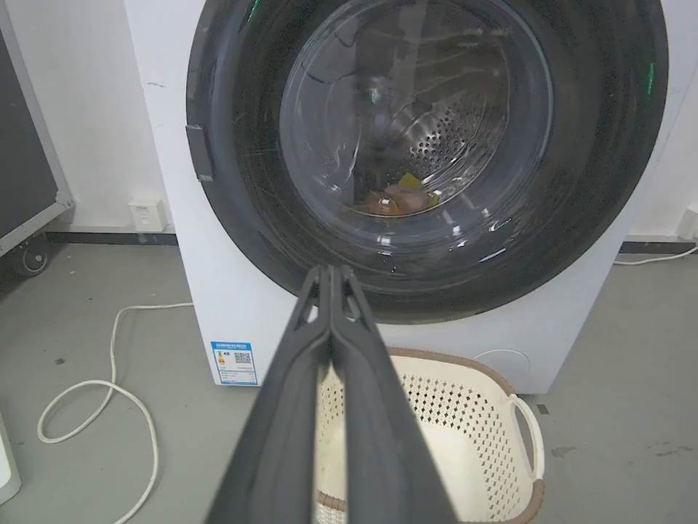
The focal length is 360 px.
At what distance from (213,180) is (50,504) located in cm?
55.4

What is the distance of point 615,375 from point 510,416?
396mm

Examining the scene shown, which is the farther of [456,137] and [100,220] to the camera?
[100,220]

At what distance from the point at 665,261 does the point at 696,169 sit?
0.275 meters

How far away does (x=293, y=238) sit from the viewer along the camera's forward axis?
45.3 centimetres

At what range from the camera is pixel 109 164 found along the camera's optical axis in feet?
3.254

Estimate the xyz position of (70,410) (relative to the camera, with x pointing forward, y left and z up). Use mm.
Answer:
(632, 518, -278)

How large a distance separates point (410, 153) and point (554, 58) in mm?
177

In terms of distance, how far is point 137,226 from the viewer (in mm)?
1082

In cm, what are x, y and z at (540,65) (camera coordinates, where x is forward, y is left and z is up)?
(37.0, -20.3, 20.8)

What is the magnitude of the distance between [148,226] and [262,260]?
0.811 m

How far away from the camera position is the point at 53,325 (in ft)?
2.685

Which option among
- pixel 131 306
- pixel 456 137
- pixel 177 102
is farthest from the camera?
pixel 131 306

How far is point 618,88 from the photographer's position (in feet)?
1.135

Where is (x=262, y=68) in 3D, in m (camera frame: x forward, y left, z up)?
(0.363, 0.091, 0.203)

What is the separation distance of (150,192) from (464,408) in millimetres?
1013

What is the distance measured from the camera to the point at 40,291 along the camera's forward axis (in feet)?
3.043

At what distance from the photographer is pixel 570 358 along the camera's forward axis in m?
0.767

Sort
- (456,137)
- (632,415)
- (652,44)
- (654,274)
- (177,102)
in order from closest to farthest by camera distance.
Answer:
(652,44) → (177,102) → (456,137) → (632,415) → (654,274)

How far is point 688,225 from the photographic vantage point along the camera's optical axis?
3.461 feet

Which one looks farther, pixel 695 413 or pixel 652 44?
pixel 695 413

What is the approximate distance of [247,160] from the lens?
403 mm
